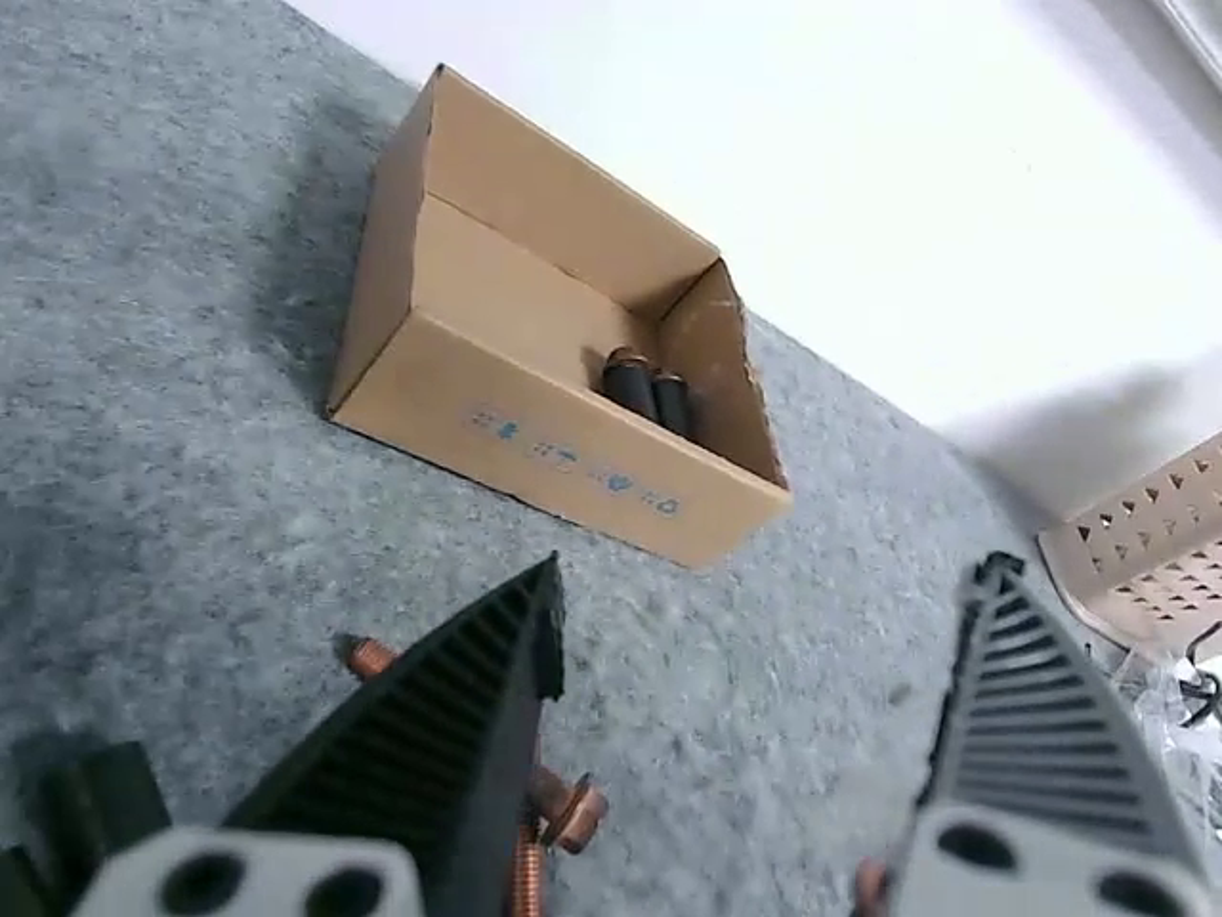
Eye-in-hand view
Width across the box, please. A rough figure will do.
=> 162 mm.
what depth is the box at
A rough figure will do.
=> 251 mm.
